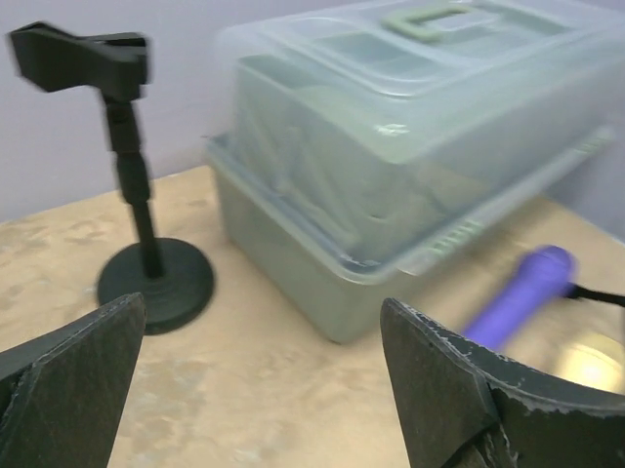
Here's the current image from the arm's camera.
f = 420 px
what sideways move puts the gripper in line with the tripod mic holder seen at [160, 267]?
Left by 104 millimeters.

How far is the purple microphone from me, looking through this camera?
387 millimeters.

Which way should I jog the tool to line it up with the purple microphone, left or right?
Right.

